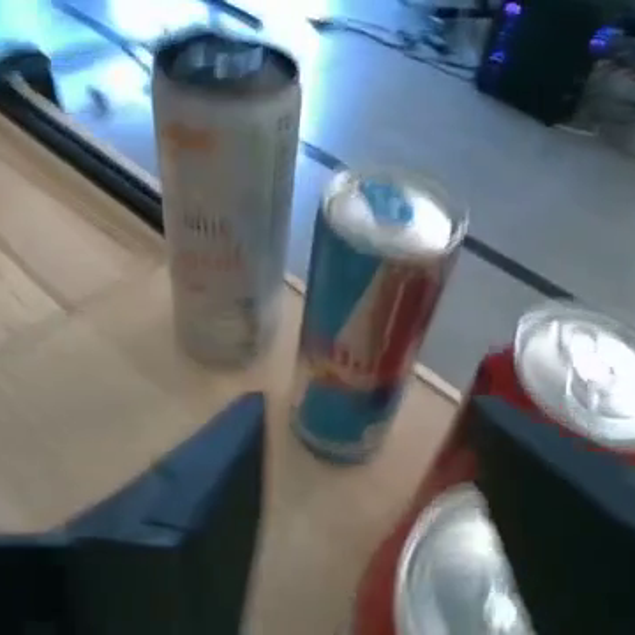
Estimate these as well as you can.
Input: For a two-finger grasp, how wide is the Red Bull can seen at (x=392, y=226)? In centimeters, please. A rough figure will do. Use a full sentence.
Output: The true width of the Red Bull can seen at (x=392, y=226) is 5 cm.
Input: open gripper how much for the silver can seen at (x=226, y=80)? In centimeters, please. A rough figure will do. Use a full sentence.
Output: The silver can seen at (x=226, y=80) has a width of 5 cm.
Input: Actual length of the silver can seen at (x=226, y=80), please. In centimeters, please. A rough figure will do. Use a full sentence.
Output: Measured along its longest side, the silver can seen at (x=226, y=80) is about 16 cm.
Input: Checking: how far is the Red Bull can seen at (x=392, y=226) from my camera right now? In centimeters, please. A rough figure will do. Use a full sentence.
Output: The Red Bull can seen at (x=392, y=226) sits 19 cm from the camera.
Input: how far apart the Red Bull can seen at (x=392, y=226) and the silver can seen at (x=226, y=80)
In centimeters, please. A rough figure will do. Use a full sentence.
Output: The straight-line distance between the Red Bull can seen at (x=392, y=226) and the silver can seen at (x=226, y=80) is 8 cm.
